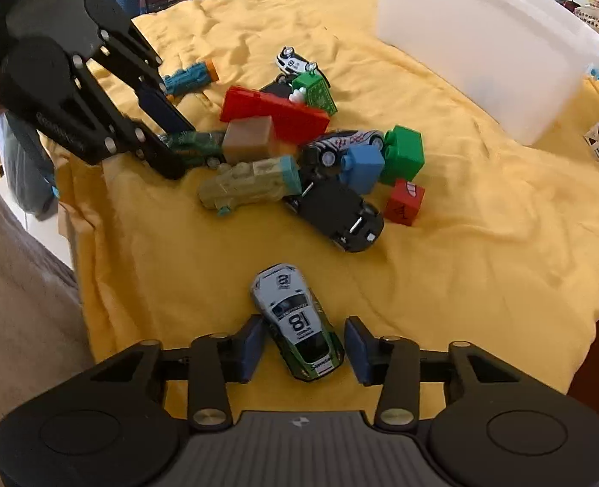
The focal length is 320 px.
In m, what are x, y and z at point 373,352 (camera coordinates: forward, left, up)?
(0.100, -0.025, -0.036)

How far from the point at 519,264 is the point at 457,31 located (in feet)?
0.771

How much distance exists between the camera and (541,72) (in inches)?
7.51

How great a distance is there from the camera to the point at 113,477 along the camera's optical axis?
0.033 metres

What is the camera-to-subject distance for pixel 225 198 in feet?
0.615

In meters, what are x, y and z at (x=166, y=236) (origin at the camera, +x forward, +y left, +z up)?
(0.182, 0.081, 0.005)

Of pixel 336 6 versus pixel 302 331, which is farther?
pixel 336 6

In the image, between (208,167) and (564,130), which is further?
(564,130)

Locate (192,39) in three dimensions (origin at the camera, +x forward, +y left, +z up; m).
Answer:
(0.304, 0.127, 0.240)

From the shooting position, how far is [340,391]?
5.76 inches

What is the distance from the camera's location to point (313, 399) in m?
0.144

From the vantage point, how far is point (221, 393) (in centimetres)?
6.5

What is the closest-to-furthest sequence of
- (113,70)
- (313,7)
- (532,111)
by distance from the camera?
(113,70) → (532,111) → (313,7)

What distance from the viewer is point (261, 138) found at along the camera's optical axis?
0.615ft

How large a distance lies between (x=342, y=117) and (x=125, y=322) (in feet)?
0.719

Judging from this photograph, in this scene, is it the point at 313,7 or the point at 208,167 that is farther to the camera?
the point at 313,7

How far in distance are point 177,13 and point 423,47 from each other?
13.17 inches

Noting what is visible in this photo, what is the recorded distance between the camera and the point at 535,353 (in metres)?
0.149

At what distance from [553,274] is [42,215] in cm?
175.8

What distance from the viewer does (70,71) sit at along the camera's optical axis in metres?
0.124

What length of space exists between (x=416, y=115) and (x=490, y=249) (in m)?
0.136

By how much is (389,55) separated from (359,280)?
26.8 centimetres

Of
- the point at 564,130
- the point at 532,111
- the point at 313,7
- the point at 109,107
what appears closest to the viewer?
the point at 109,107
